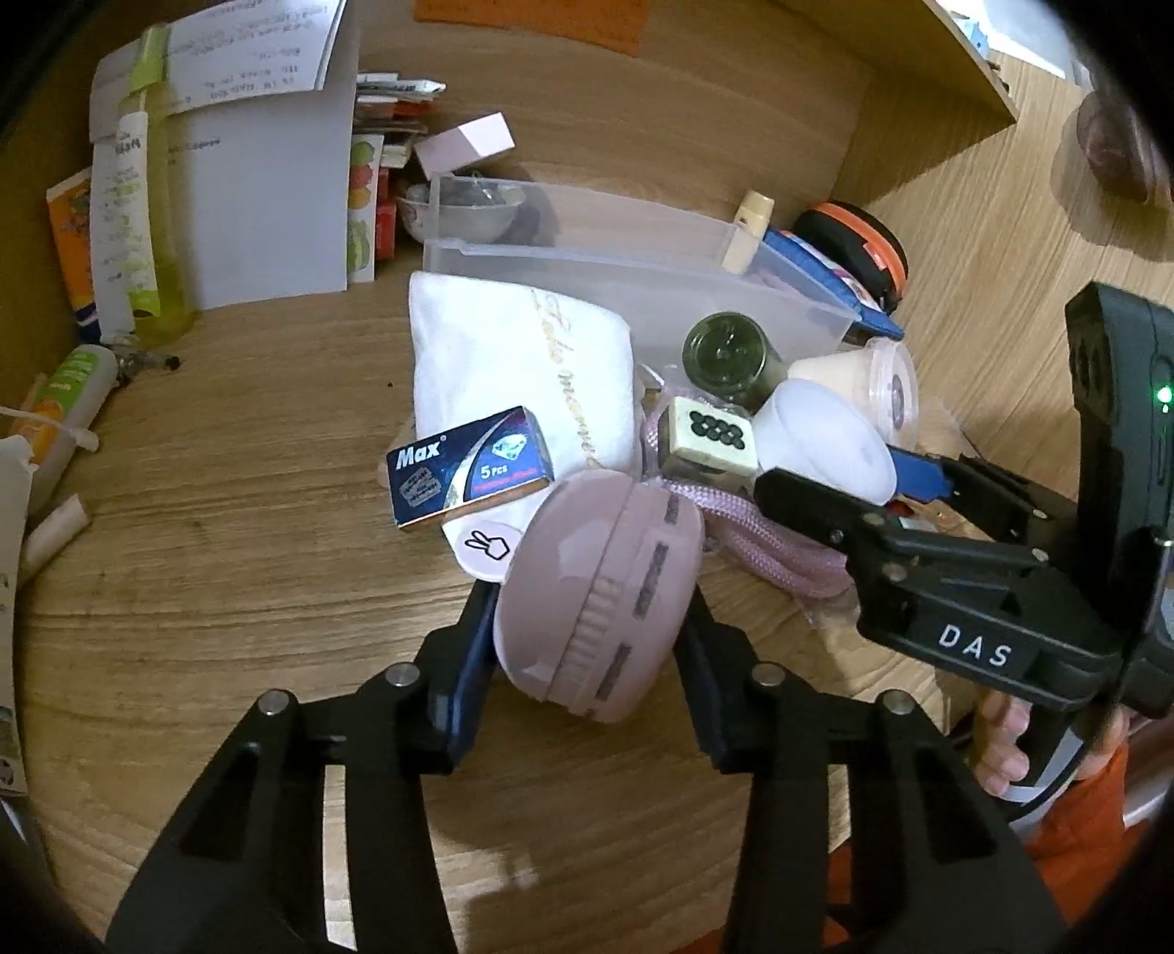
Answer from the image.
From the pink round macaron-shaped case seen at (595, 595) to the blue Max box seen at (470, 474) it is 0.061 m.
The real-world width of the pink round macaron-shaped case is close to 0.037 m.
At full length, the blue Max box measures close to 0.050 m.
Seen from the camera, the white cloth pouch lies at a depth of 0.147 m.
